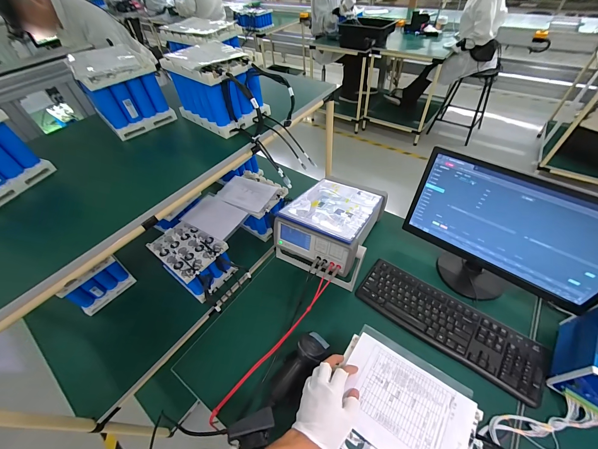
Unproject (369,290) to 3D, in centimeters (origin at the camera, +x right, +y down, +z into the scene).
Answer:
(20.2, 18.8, 74.6)

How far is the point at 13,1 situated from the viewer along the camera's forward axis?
3.368 feet

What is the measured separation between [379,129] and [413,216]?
2057 millimetres

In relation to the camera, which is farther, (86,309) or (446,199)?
(86,309)

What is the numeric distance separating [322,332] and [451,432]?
33.0 cm

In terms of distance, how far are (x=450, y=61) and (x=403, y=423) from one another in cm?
243.3

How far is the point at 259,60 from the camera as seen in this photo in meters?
0.679

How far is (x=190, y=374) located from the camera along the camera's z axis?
0.689 meters

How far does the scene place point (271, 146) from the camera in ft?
7.245

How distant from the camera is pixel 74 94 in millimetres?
1073

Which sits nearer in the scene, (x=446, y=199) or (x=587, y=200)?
(x=587, y=200)

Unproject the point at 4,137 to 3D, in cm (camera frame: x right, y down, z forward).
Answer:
(-66.1, -19.6, 58.5)

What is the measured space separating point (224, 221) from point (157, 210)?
410 mm

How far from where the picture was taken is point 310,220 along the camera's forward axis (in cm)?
70.1

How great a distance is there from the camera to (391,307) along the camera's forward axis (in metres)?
0.709

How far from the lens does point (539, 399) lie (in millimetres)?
561

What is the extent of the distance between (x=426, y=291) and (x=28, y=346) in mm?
1064

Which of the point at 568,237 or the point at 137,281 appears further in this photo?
the point at 137,281

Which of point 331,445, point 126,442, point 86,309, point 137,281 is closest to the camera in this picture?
point 331,445

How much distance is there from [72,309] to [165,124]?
655 millimetres

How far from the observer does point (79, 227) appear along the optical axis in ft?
2.766

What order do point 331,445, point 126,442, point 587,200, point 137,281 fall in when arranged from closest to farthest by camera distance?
point 331,445 → point 587,200 → point 137,281 → point 126,442

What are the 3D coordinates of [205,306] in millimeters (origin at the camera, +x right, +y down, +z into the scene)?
(-332, 292, 925)
